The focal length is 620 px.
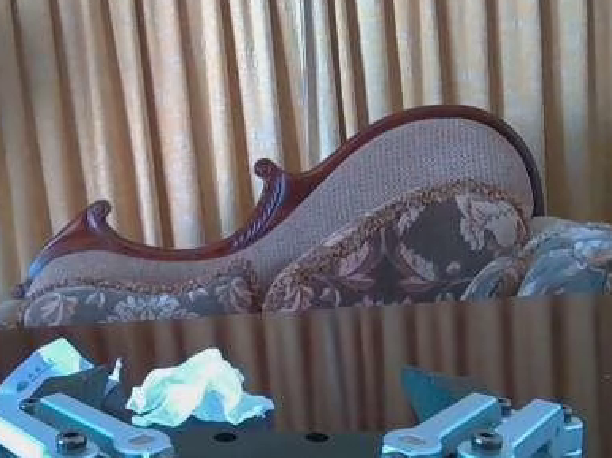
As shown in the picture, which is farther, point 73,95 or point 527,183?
point 73,95

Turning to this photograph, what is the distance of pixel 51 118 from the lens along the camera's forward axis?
2501mm

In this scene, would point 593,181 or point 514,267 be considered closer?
point 514,267

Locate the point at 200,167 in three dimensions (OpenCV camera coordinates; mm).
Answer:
(-432, -253, 2505)

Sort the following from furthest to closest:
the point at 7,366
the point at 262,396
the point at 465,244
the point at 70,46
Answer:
the point at 70,46, the point at 465,244, the point at 7,366, the point at 262,396

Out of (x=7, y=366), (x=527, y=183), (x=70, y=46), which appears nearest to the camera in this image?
(x=7, y=366)

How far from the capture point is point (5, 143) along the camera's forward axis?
2.516 metres

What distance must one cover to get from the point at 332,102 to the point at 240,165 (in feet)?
1.441

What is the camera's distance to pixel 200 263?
193.6 cm

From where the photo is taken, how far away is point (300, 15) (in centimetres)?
240.3

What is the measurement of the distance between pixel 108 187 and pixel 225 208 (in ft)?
1.645

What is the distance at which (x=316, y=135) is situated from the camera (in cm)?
246.7

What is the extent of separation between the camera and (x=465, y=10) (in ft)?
8.001

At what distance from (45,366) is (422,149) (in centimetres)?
154.3

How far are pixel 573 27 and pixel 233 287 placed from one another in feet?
5.339

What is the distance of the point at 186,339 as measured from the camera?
719 millimetres

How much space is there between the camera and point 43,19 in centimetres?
243.5

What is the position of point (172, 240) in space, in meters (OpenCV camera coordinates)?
(-0.564, 0.046, 2.568)

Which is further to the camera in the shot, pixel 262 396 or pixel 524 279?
pixel 524 279

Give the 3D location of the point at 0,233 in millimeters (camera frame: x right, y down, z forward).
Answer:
(-1339, 20, 2583)

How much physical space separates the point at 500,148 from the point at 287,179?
2.087 feet

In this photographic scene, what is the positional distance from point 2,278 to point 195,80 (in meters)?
1.229

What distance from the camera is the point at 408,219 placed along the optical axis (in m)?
1.704
